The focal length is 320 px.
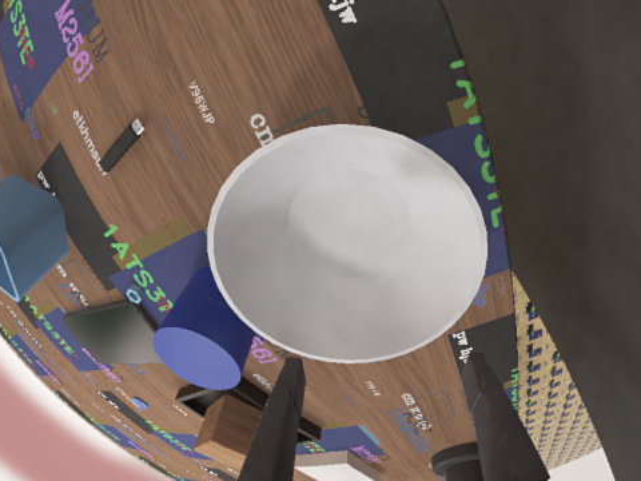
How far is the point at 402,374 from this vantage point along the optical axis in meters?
0.238

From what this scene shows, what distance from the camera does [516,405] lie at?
0.847 ft

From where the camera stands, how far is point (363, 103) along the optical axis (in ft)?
0.459

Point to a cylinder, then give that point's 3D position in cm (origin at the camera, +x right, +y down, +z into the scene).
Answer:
(203, 336), at (-6.1, 4.9, 15.1)

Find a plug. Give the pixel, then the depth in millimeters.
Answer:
(122, 144), 157 millimeters

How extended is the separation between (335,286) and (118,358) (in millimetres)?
266

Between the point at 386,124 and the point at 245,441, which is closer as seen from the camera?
the point at 386,124

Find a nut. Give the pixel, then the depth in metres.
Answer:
(135, 293), 0.218 metres

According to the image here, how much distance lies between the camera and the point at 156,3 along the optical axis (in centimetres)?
12.0

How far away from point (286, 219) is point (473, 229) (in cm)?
9.6

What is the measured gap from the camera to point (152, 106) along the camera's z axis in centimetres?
15.1

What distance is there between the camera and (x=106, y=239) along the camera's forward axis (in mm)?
204

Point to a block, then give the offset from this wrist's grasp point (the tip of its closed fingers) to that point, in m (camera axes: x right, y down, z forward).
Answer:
(227, 430), offset (-0.115, 0.125, 0.136)

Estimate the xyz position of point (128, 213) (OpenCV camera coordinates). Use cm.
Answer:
(-13.2, -1.8, 18.9)

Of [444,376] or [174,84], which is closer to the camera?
[174,84]

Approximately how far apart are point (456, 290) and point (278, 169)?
0.339 ft

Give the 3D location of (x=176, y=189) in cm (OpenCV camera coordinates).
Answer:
(-8.7, -3.0, 17.6)

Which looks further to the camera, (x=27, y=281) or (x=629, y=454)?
(x=629, y=454)

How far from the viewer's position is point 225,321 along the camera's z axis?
166mm

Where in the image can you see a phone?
(115, 332)

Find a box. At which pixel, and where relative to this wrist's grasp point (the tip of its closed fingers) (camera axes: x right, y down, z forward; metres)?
(335, 466), offset (-0.013, 0.231, 0.209)

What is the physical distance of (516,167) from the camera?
2.246ft

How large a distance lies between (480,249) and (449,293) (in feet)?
0.117
